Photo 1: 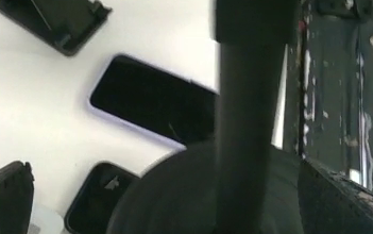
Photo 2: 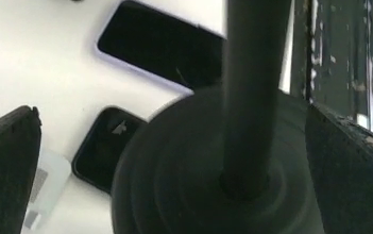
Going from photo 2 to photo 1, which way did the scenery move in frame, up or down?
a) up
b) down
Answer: b)
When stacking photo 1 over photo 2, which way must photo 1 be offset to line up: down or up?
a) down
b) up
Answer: b)
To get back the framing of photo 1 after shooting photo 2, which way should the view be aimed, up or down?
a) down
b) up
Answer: b)
